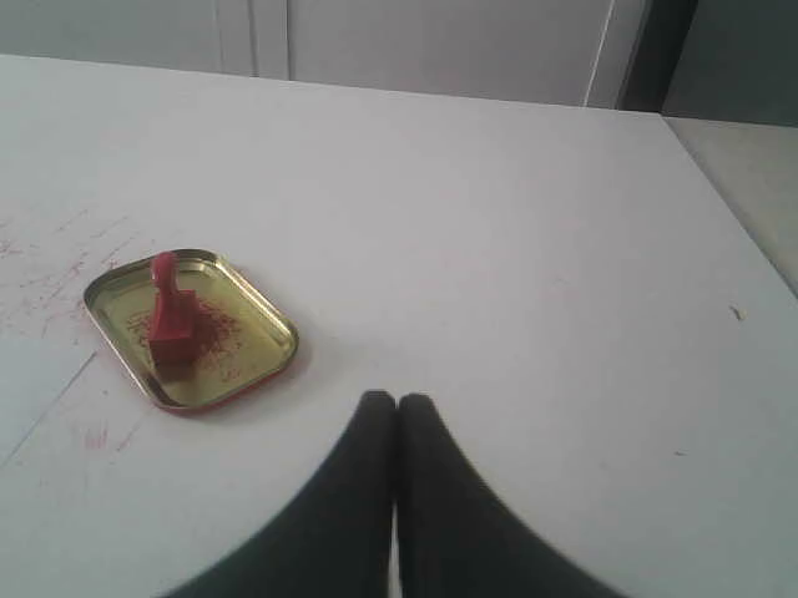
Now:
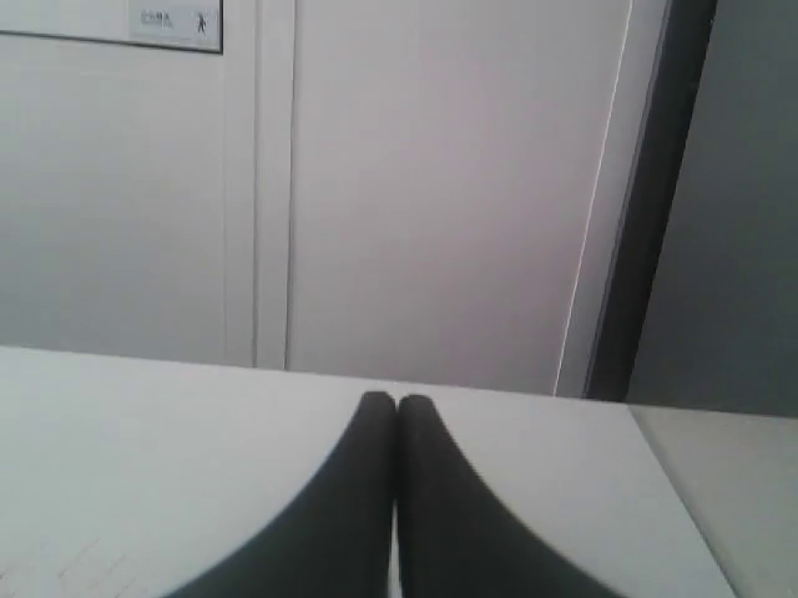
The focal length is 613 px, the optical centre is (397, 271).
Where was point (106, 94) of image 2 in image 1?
out of view
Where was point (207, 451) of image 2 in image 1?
[208, 141]
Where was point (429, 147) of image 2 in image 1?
out of view
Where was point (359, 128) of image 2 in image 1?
out of view
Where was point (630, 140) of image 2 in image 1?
out of view
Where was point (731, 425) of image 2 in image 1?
[776, 137]
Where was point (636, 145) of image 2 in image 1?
out of view
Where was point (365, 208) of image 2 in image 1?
out of view
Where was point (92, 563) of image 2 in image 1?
[92, 220]
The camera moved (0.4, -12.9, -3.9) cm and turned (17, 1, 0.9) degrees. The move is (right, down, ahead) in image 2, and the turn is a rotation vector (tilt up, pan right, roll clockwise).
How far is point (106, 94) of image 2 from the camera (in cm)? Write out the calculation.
Match in image 1: out of view, so can't triangulate
Depth by eye ≈ 110.3 cm
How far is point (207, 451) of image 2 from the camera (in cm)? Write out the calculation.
Match in image 1: (208, 141)
Lens distortion: small
With the camera's turn undone = (208, 141) rotated by (-17, -1, -0.9) degrees = (199, 328)
Parallax in y = 328 − 451 = -123 px
Pixels from centre = 328 − 271 = 57 px
Depth = (focal length × move down − pixels from centre × move ahead) ÷ parallax = (613 × (-12.9) − 57 × (-3.9)) ÷ (-123) = (-7907.7 − (-222.3)) ÷ (-123) = -7685.4 ÷ (-123) = 62.5 cm
